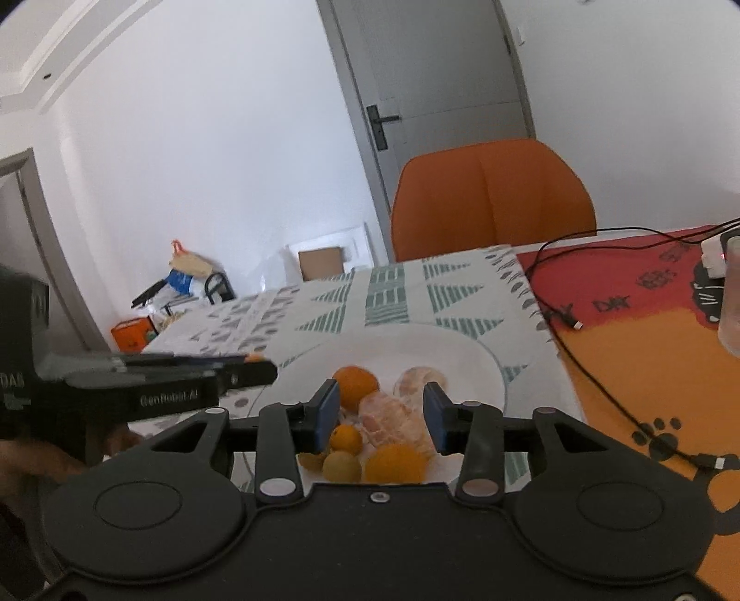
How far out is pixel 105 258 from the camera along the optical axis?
2.03 m

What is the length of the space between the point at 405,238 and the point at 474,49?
130.9cm

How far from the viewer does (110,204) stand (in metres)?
1.82

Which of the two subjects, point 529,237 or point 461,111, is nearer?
point 529,237

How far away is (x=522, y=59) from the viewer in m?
1.25

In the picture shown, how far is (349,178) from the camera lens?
5.543ft

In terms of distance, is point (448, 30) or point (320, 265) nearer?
point (448, 30)

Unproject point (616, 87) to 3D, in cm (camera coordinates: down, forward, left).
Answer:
(-62.7, 66.2, -67.4)

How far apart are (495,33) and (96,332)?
343.0 cm

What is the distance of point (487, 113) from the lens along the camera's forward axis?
1459 mm

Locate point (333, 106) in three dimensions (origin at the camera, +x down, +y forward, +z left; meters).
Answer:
(-1.004, 1.516, 0.238)

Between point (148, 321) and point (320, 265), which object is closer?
point (320, 265)

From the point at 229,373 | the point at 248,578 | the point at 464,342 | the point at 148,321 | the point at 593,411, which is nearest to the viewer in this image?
the point at 248,578

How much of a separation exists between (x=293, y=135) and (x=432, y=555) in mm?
1870

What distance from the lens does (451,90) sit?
4.678ft

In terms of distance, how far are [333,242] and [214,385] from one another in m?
1.72

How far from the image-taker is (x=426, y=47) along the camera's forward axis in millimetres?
1329

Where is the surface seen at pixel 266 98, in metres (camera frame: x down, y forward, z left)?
(-1.092, 1.510, 0.603)

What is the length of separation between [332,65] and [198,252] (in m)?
1.37

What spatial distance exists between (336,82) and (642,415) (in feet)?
5.86

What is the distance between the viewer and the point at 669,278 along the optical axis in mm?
340

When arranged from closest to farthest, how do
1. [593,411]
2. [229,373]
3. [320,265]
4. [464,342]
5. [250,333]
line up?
1. [229,373]
2. [593,411]
3. [464,342]
4. [250,333]
5. [320,265]

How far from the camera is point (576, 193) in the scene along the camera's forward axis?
659mm
